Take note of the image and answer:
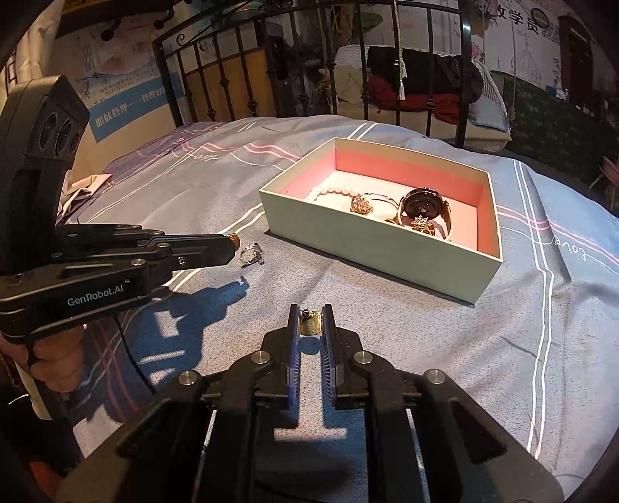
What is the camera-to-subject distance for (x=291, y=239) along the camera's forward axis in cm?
21.8

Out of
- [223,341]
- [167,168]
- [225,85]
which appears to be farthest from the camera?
[225,85]

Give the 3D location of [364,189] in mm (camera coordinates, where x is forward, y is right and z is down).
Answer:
(271, 66, -72)

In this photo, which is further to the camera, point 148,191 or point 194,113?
point 194,113

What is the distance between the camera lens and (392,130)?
0.39 m

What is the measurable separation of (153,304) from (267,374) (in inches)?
5.86

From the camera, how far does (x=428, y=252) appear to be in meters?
0.14

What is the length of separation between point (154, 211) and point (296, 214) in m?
0.23

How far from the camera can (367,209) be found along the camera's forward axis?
9.38 inches

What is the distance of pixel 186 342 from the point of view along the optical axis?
14.3cm

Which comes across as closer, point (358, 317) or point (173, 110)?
point (358, 317)

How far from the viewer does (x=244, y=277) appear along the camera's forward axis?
18.8 centimetres

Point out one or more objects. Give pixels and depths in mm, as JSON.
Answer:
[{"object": "gold pendant", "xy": [310, 324], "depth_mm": 120}]

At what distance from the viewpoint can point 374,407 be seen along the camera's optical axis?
55 mm

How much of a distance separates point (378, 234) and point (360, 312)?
0.06 meters

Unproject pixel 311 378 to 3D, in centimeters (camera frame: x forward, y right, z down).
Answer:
(12.5, 0.2, 7.5)

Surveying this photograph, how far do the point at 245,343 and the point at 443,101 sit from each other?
142.6cm

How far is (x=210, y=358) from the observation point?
13.5 cm
